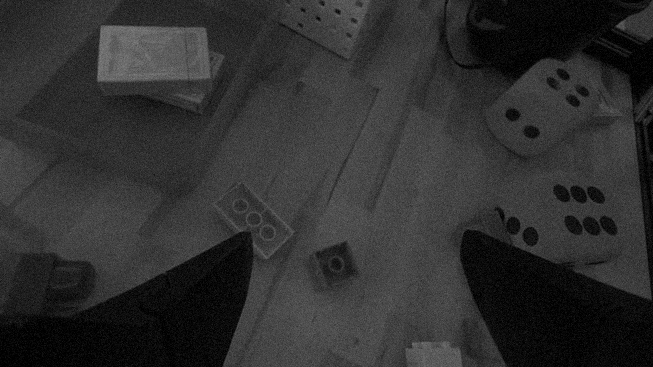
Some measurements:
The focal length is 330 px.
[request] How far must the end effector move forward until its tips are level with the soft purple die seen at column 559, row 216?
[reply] 15.1cm
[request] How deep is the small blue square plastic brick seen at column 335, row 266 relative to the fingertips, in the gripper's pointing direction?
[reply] 14.3cm
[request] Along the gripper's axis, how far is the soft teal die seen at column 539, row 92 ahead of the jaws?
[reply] 26.0cm
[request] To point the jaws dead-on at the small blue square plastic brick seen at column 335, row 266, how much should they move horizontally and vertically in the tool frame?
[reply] left by 0.6cm; down by 10.3cm
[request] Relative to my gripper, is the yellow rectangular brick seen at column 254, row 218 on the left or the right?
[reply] left
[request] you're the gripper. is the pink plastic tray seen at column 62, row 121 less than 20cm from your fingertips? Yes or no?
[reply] no
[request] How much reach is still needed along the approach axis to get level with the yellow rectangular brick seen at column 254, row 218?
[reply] 15.5cm
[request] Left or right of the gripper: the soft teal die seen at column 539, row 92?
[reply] right
